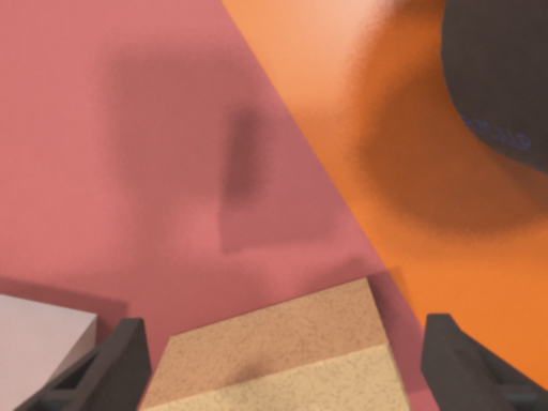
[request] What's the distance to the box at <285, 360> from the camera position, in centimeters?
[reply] Measured from the camera, the box at <285, 360> is 10.4 centimeters away.
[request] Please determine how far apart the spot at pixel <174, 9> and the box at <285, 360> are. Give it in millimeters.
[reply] distance from the spot at pixel <174, 9> to the box at <285, 360> is roughly 97 millimeters
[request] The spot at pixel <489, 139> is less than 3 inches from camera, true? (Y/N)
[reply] N
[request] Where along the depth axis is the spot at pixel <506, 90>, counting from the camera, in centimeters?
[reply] In camera coordinates, the spot at pixel <506, 90> has a depth of 7.0 centimeters.
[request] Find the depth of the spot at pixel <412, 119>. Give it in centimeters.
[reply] From the lens, the spot at pixel <412, 119> is about 10.7 centimeters away.
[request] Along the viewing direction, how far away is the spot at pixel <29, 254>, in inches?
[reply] The distance between the lens and the spot at pixel <29, 254> is 5.0 inches.
